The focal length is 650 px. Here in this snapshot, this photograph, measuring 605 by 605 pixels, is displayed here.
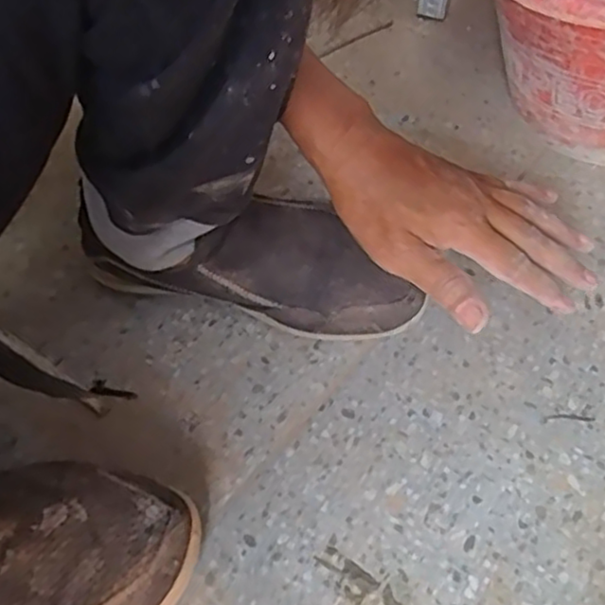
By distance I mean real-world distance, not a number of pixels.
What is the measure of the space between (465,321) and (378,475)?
0.391ft

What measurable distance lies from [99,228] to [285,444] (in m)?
0.190

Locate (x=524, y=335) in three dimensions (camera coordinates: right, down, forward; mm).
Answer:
(159, 24, 460)

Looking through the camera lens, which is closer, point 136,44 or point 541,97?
point 136,44

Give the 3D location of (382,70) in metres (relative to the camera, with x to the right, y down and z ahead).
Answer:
(0.081, -0.238, 0.637)

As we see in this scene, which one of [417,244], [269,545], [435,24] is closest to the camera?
[417,244]

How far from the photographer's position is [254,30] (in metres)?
0.278

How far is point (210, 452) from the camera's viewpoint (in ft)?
1.509

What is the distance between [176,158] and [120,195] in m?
0.060

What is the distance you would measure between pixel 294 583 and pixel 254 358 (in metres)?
0.147

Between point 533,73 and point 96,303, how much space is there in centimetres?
38.8

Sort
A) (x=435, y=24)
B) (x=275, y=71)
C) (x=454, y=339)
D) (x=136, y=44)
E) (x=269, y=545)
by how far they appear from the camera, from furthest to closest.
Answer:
(x=435, y=24) → (x=454, y=339) → (x=269, y=545) → (x=275, y=71) → (x=136, y=44)

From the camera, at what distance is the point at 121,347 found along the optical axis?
0.514 metres

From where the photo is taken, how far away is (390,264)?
15.28 inches

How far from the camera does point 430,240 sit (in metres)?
0.383

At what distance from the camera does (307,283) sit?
453 mm

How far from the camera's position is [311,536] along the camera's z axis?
421 millimetres

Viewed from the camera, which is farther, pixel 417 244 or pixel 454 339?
pixel 454 339

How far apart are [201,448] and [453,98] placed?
378 mm

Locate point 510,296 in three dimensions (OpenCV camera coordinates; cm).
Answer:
(15.6, -0.4, 47.6)

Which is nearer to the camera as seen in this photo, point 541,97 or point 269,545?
point 269,545

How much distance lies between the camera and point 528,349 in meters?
0.453

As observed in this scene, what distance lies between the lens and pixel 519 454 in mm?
419
